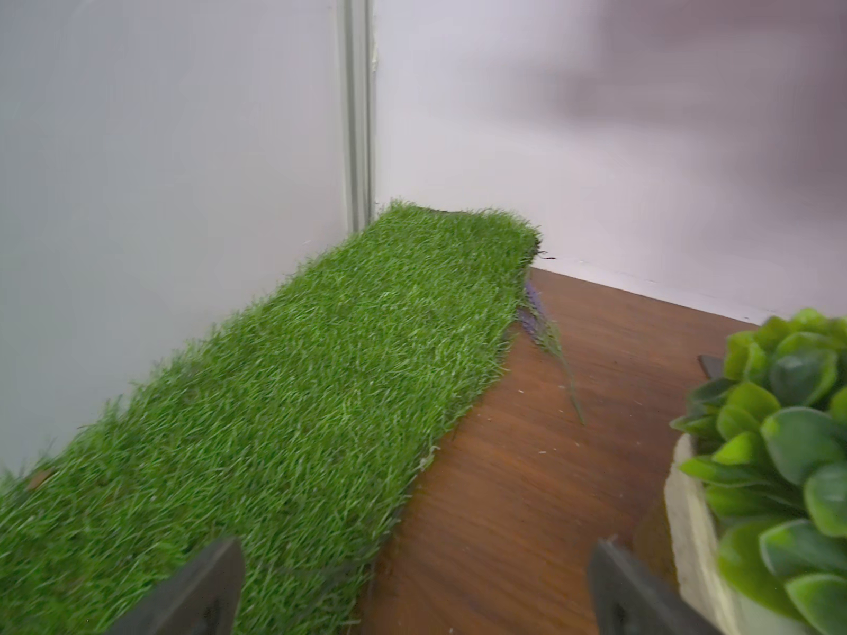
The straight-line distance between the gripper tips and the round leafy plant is 124 mm.
